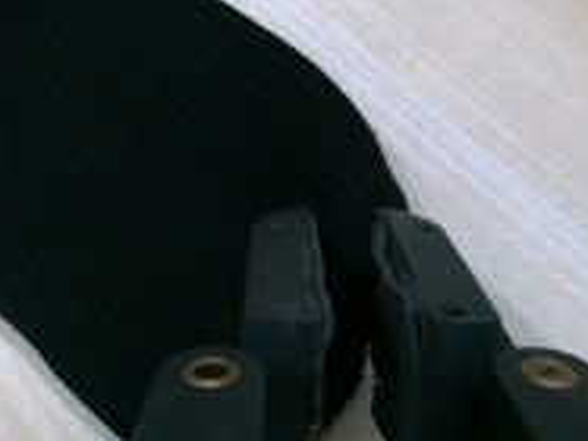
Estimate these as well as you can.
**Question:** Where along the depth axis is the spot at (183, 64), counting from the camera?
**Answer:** Around 12.4 centimetres.

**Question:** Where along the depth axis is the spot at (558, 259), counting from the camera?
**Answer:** Around 12.7 centimetres.

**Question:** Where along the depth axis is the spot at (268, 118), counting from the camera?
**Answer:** Around 11.5 centimetres.

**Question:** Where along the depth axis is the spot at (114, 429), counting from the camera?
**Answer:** Around 9.5 centimetres.

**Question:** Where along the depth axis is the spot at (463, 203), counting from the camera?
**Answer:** Around 13.1 centimetres.

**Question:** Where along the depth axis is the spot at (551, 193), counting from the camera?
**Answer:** Around 13.1 centimetres.

